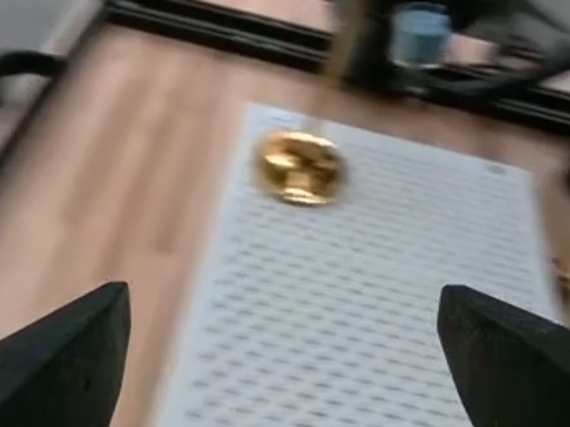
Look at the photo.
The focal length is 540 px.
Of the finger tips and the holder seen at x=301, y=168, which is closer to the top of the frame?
the holder seen at x=301, y=168
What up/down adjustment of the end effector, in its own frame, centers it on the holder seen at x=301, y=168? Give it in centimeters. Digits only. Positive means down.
3.6
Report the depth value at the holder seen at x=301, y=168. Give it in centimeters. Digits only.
37.8
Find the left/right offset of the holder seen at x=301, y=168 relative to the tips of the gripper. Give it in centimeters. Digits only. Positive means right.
2.9
